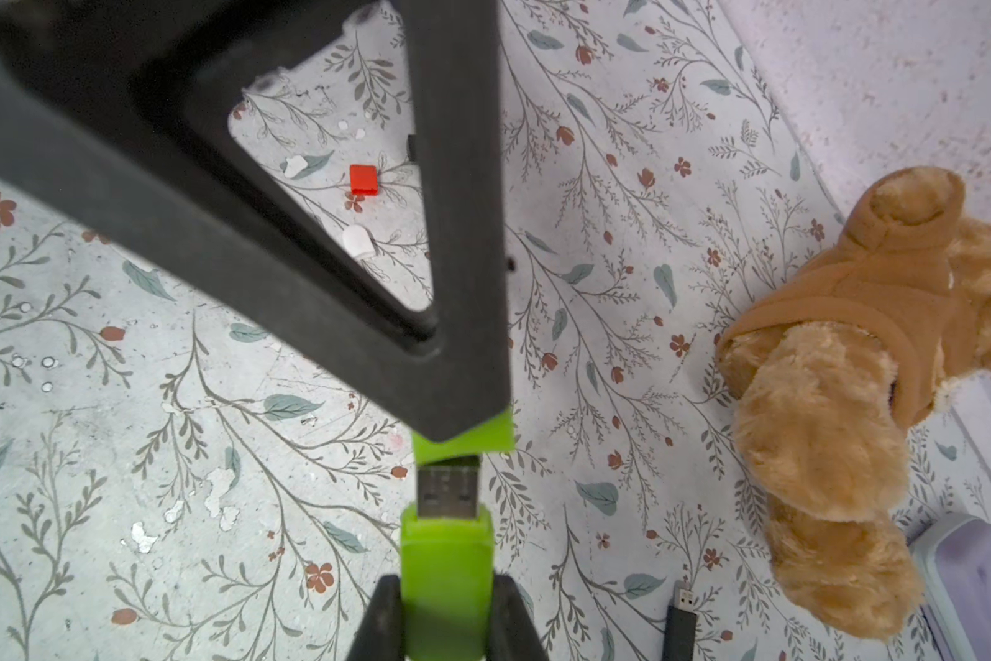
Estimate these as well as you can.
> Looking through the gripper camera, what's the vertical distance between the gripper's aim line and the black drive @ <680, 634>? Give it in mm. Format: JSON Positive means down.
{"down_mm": 177}
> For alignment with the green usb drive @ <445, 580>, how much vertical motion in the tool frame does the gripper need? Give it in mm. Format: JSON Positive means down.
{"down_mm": -14}
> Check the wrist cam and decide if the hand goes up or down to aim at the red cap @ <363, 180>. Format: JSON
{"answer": "up"}
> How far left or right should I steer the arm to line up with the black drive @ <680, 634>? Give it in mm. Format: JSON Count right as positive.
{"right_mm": 150}
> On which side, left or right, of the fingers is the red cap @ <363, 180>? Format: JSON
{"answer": "left"}
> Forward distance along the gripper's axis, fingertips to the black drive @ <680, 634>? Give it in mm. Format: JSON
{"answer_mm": 106}
